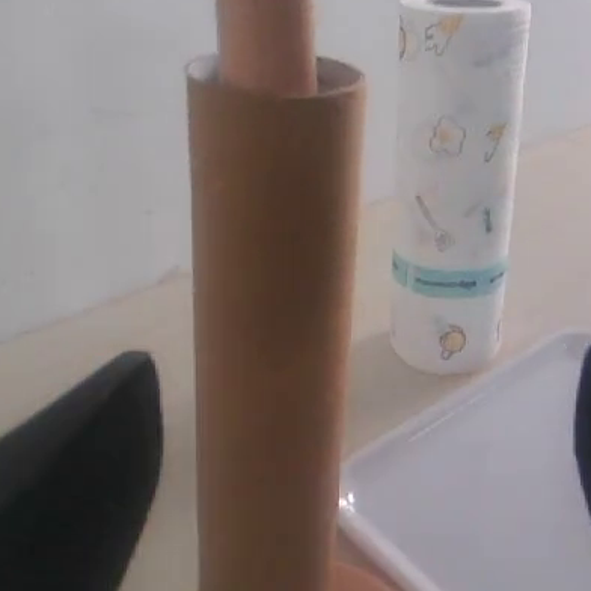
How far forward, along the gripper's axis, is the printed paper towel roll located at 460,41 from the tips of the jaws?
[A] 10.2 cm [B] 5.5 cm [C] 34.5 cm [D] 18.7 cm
[C]
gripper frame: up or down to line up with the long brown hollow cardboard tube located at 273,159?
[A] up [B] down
[A]
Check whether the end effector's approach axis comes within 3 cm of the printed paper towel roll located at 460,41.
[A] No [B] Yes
[A]
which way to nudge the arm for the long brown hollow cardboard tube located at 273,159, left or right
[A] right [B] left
[B]
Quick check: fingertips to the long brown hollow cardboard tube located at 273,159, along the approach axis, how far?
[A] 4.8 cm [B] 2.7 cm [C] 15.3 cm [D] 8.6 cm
[D]
